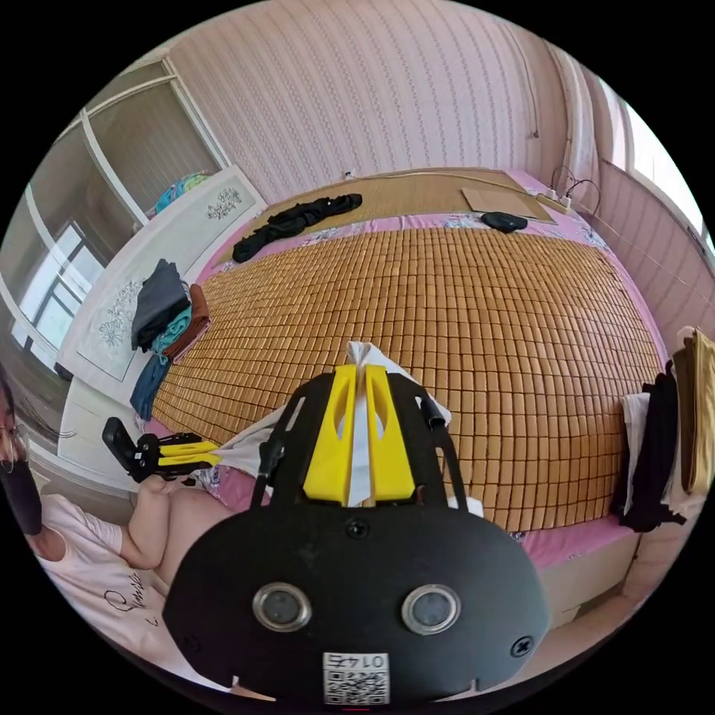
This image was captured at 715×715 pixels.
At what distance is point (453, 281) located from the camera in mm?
442

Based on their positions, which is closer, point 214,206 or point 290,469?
point 290,469

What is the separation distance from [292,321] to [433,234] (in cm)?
50.1

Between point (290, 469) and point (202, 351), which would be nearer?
point (290, 469)

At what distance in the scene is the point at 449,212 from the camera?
0.603 metres

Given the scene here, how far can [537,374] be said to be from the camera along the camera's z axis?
291 millimetres

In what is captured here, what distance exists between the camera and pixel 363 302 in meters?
0.483

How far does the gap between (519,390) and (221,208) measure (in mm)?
1807

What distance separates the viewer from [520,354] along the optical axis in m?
0.318

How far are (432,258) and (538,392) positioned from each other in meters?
0.416

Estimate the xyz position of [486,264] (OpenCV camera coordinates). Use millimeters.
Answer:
(325, -256, 437)

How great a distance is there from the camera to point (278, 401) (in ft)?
1.356

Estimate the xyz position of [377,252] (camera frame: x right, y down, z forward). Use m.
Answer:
(0.053, -0.335, 0.568)

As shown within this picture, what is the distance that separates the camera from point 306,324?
20.01 inches

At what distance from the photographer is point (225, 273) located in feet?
2.841

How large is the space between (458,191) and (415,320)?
0.812 m

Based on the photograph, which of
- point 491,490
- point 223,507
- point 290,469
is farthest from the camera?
point 223,507

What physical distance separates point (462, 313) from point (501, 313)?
0.087 metres

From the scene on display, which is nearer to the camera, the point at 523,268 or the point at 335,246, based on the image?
the point at 523,268

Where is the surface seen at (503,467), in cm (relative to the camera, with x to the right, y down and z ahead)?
(21.7, 15.3, 24.6)

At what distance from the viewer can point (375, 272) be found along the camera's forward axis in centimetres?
52.6

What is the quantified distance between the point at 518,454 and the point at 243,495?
505 mm

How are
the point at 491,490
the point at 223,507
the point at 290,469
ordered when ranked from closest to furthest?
the point at 290,469 < the point at 491,490 < the point at 223,507
